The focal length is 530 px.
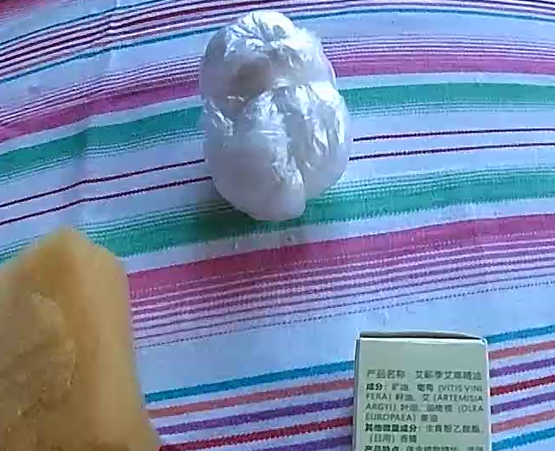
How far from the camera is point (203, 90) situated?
16.2 cm

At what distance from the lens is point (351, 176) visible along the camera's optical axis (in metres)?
0.173

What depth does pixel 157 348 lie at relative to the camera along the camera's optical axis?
0.485ft

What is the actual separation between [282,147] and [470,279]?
6.8cm

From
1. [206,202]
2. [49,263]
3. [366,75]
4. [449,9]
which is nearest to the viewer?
[49,263]

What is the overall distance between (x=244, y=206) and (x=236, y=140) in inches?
0.77

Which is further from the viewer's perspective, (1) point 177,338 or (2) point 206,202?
(2) point 206,202

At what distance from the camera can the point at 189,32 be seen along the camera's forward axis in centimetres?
21.8

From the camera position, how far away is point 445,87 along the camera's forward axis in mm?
193

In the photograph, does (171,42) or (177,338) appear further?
(171,42)

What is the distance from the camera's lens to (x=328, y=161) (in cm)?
15.0

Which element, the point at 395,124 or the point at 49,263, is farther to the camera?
the point at 395,124

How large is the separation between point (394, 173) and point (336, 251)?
35 mm

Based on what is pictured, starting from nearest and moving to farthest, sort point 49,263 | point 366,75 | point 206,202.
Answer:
1. point 49,263
2. point 206,202
3. point 366,75

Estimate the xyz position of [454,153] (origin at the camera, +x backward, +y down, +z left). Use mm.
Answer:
(-176, -26, -60)

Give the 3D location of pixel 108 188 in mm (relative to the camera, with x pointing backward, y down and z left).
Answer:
(-179, -15, 60)

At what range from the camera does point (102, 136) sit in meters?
0.191

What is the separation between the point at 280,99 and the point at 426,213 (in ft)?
0.192

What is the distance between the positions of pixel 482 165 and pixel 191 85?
113 mm

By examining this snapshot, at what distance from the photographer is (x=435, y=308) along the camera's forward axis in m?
0.147

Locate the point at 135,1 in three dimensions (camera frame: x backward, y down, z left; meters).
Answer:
(-0.233, -0.109, 0.073)

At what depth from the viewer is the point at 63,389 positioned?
0.362ft

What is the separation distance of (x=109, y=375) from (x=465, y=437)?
0.080 metres
